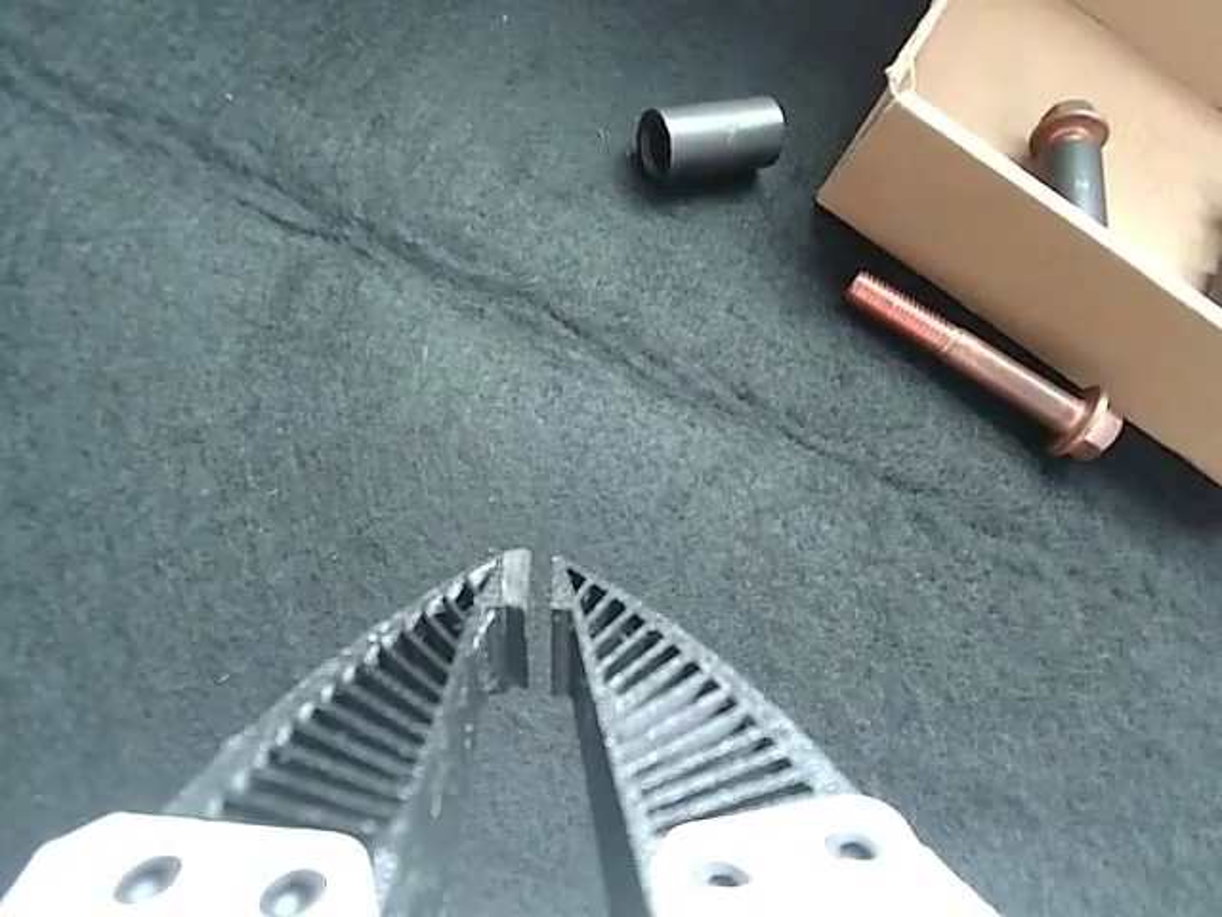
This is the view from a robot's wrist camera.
<question>Straight-line distance, the box at pixel column 1011, row 222 to the loose dark sleeve at pixel column 711, row 138? Tell me briefly.</question>
<answer>About 3 inches.</answer>
<question>Is the loose dark sleeve's width bigger than 0.3 inches? Return a boolean.</question>
<answer>True</answer>
<question>What depth would a depth sensor at the camera report for the box? Tell me briefly.</question>
<answer>The camera is 8 inches from the box.</answer>
